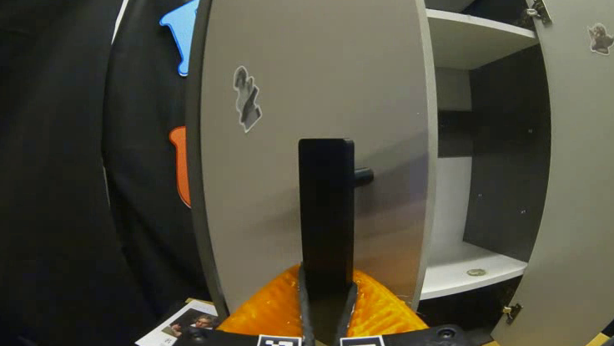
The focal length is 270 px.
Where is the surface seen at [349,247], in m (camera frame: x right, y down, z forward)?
(0.019, 0.039, 0.116)

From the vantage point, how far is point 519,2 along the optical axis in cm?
22.8

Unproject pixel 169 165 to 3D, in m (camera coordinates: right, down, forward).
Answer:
(-0.411, -0.018, 0.716)

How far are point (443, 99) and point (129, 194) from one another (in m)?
0.942

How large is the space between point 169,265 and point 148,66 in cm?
74.1

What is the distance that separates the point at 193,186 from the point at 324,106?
14.7 centimetres

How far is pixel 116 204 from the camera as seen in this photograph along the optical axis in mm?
727

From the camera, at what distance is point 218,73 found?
0.668ft

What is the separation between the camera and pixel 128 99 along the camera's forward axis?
0.686 m

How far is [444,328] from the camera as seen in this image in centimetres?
6.6

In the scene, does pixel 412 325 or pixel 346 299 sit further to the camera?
pixel 346 299

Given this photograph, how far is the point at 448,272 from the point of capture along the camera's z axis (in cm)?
29.1

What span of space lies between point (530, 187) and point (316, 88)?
0.358 metres

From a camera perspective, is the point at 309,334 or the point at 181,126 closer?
the point at 309,334

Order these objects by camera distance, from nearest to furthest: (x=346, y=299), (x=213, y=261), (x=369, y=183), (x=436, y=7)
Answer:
1. (x=346, y=299)
2. (x=369, y=183)
3. (x=213, y=261)
4. (x=436, y=7)

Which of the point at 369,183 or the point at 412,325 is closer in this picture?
the point at 412,325

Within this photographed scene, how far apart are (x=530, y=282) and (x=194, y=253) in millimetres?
842

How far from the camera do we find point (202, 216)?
231 mm

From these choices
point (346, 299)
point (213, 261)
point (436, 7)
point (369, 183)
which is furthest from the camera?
point (436, 7)

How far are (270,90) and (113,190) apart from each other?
2.769ft

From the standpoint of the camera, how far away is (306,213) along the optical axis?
0.388 feet

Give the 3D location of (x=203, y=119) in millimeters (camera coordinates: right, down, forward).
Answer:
(-93, -51, 218)

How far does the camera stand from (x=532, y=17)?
20.1 cm
